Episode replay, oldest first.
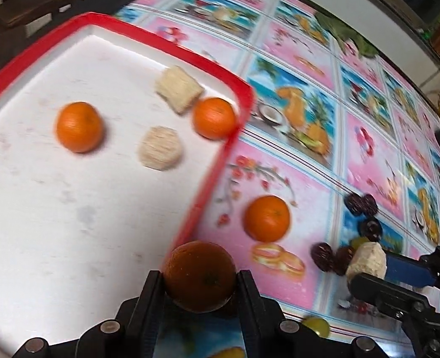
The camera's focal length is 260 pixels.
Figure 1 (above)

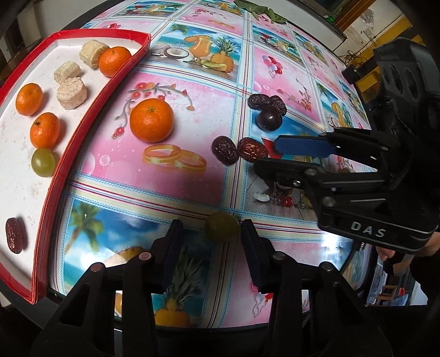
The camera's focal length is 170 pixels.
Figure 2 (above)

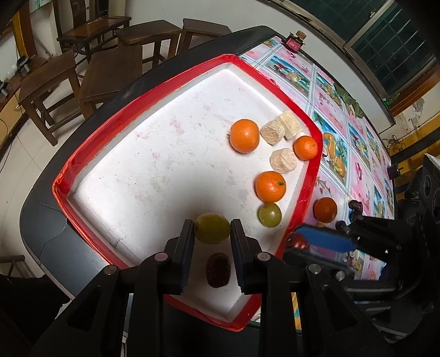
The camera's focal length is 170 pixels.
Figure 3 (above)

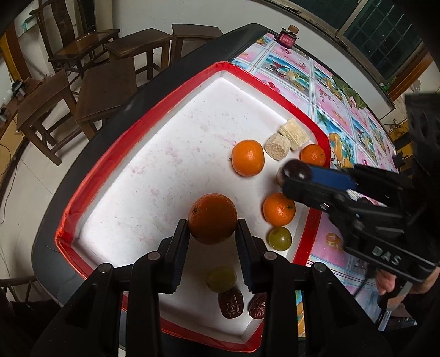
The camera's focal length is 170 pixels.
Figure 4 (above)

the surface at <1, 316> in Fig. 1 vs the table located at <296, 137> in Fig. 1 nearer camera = the surface at <1, 316> in Fig. 1
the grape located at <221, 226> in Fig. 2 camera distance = 118 mm
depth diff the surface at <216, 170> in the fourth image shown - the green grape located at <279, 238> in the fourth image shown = 26 mm
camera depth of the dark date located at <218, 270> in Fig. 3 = 130 mm
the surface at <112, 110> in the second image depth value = 133 mm
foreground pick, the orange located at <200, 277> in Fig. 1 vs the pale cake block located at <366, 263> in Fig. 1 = the orange
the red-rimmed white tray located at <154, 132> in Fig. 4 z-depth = 165 mm
